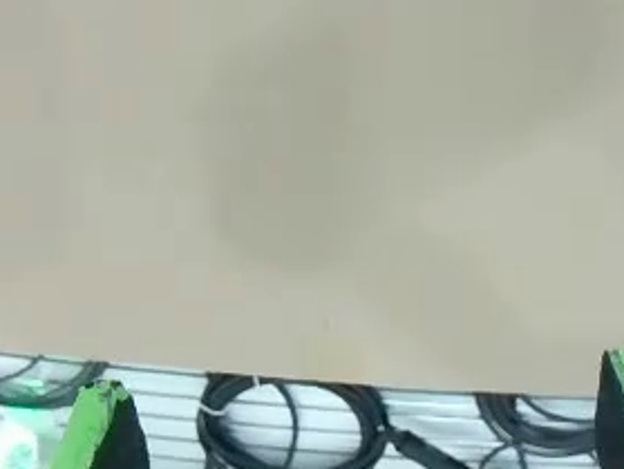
- So how far away from us is the spot at 419,351 in this picture in meters?
- About 0.524 m from the camera.
- So how far away from us is the spot at 276,358 in this picture in meters?
- About 0.541 m from the camera.
- So how far away from us is the spot at 430,309 in this picture in meters?
- About 0.503 m from the camera.
- So how far away from us is the spot at 493,237 in this picture in meters?
- About 0.471 m from the camera.
- So how far away from us is the spot at 566,108 in this picture in meters?
- About 0.422 m from the camera.
- So how far away from us is the spot at 320,320 in this picture in meters?
- About 0.520 m from the camera.
- Say the depth of the spot at 235,380. Measure in meters.
- About 0.720 m from the camera.
- The spot at 430,309 is how far from the spot at 320,320 in meters?
- Close to 0.070 m.
